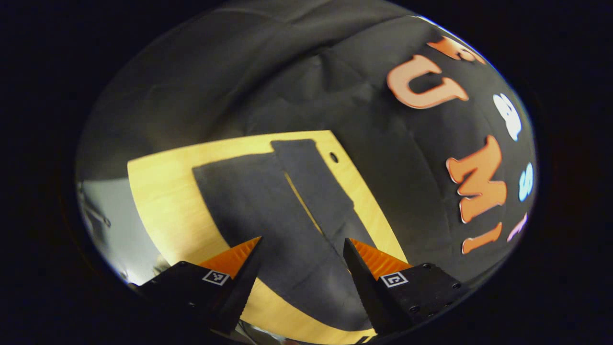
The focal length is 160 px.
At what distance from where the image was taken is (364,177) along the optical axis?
82.5cm

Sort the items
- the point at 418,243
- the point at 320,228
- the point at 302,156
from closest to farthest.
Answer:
the point at 320,228
the point at 302,156
the point at 418,243

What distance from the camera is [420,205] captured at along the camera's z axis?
2.120 feet

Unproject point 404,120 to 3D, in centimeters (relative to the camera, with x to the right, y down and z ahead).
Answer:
(46.5, -29.9, 57.4)

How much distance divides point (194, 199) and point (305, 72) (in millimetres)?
852

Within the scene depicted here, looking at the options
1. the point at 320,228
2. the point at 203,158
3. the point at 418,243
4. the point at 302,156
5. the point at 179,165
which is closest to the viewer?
the point at 179,165

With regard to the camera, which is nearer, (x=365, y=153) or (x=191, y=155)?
(x=191, y=155)

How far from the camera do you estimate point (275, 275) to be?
23.7 centimetres

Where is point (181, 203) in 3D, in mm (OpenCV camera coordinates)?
(-216, 56, 197)

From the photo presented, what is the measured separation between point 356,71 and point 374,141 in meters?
0.451

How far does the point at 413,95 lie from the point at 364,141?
389 mm

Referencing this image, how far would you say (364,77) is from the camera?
23.96 inches

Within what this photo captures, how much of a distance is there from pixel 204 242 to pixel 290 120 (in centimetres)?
87.1

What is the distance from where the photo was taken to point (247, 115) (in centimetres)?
84.8

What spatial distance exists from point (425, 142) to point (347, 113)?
17.77 inches

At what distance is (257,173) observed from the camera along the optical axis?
1.161 feet

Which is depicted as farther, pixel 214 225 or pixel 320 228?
pixel 320 228

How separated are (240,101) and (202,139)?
0.386 m

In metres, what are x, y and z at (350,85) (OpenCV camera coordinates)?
(0.241, -0.555, 0.669)

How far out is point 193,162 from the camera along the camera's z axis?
249 mm

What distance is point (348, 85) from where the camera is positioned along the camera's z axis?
0.672m

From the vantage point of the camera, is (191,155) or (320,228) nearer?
(191,155)

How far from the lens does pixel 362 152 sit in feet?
2.588
